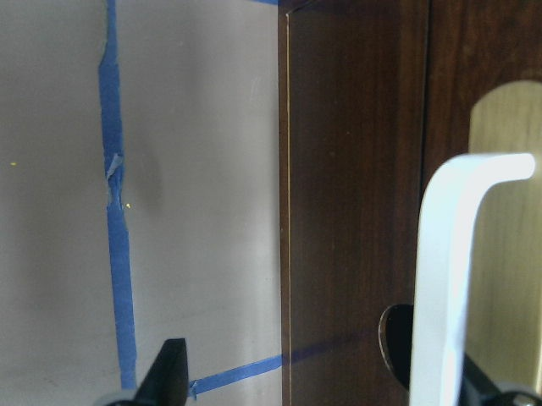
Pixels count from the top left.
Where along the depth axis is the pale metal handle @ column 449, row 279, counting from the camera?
11 cm
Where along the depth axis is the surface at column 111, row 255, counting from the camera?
21 cm
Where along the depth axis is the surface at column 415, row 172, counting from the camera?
16 cm
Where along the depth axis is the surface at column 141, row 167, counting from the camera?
22 cm
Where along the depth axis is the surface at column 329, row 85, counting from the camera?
20 cm
